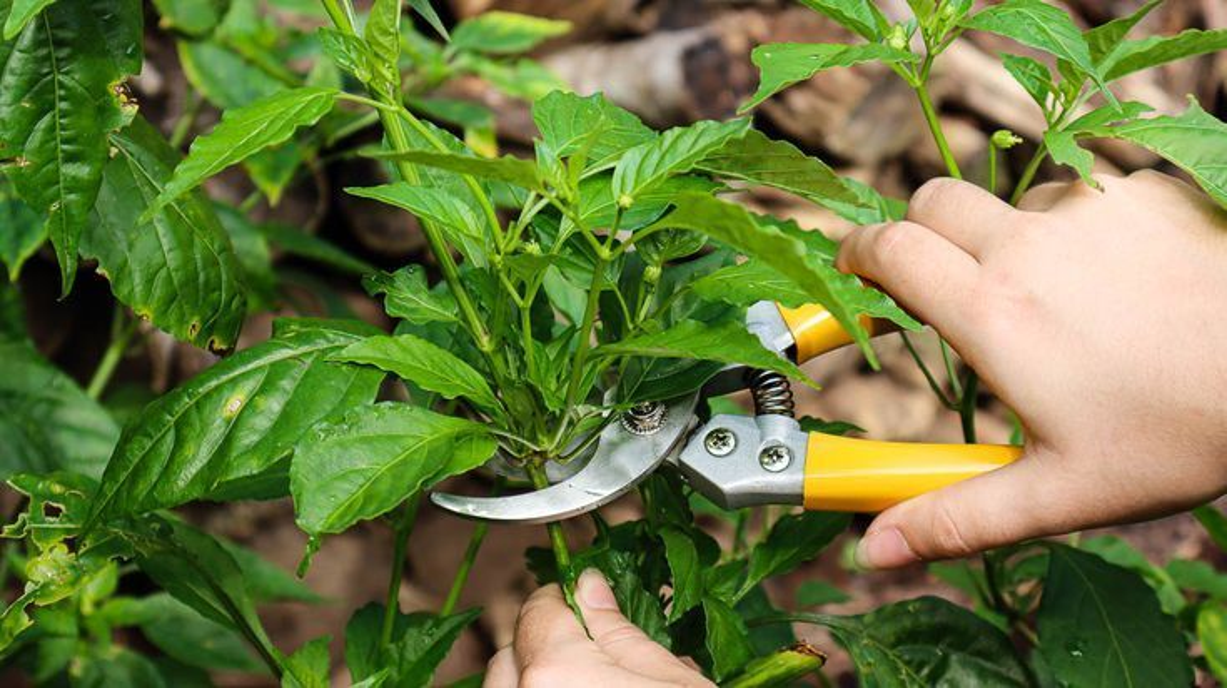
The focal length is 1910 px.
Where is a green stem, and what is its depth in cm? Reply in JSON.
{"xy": [438, 239], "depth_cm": 52.1}
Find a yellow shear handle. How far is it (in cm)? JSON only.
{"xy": [888, 470], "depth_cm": 54.4}
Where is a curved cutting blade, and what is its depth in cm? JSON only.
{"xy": [591, 481], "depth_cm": 53.1}
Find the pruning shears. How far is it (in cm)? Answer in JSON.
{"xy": [747, 446], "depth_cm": 54.6}
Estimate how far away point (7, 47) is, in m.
0.527
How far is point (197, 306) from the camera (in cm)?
56.4
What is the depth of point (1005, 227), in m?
0.555
